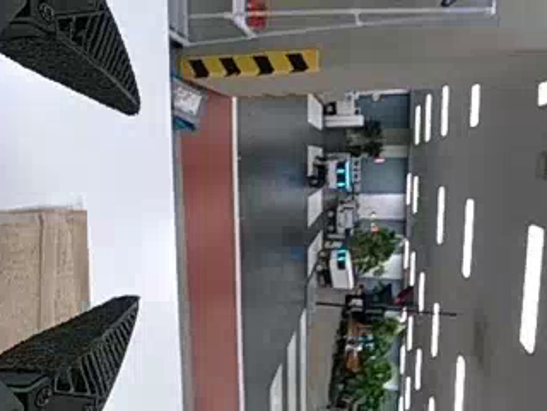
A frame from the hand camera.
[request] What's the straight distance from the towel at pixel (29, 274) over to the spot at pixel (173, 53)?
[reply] ~2.01 m
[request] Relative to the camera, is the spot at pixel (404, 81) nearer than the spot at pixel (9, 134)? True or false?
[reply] false
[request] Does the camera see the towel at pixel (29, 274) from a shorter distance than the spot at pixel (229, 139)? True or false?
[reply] true
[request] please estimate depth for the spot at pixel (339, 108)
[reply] ~8.63 m
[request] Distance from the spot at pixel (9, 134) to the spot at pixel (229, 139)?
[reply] ~2.76 m
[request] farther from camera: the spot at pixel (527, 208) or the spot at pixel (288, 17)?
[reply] the spot at pixel (527, 208)
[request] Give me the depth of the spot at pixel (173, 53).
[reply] ~2.06 m
